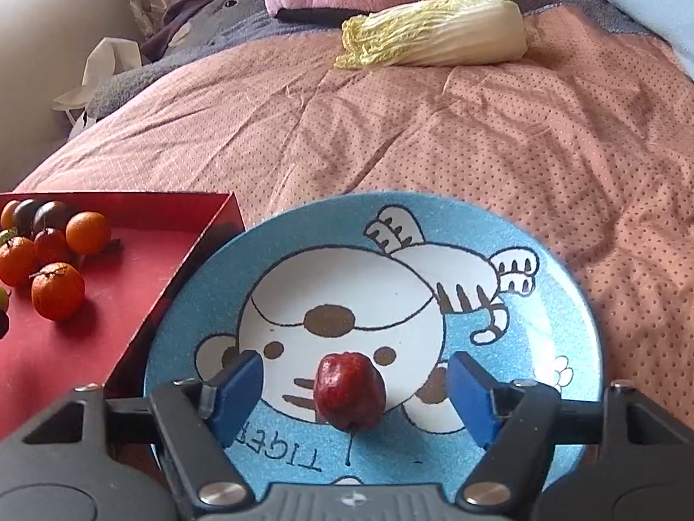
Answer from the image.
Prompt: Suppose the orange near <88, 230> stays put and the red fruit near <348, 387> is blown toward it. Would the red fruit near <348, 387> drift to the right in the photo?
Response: no

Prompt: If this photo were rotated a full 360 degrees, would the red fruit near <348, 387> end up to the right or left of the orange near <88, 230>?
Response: right

